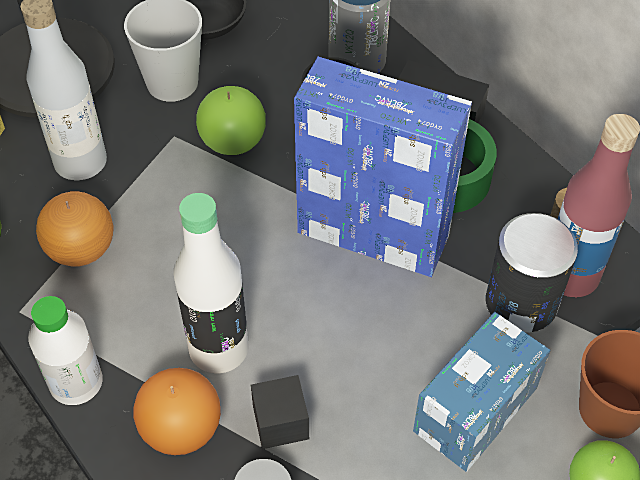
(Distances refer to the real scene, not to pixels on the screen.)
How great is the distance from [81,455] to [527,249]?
0.461 metres

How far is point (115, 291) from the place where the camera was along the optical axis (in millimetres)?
1111

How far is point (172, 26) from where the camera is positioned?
125.6 centimetres

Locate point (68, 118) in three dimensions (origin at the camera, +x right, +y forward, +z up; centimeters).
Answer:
(-26.1, 111.5, 12.6)

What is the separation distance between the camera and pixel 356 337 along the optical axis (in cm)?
108.0

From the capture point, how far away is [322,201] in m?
1.091

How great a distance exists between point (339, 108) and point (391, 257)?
210 mm

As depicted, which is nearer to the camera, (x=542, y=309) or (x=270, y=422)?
(x=270, y=422)

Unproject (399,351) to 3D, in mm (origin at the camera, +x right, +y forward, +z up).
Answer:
(79, 1071, -111)

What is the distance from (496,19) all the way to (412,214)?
53.2cm

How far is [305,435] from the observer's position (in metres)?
1.007

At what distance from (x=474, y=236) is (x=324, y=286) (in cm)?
17.4

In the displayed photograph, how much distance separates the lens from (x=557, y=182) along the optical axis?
1196 millimetres

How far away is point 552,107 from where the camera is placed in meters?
1.473

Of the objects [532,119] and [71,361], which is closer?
[71,361]

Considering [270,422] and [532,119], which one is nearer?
[270,422]

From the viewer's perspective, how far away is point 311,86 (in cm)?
98.9
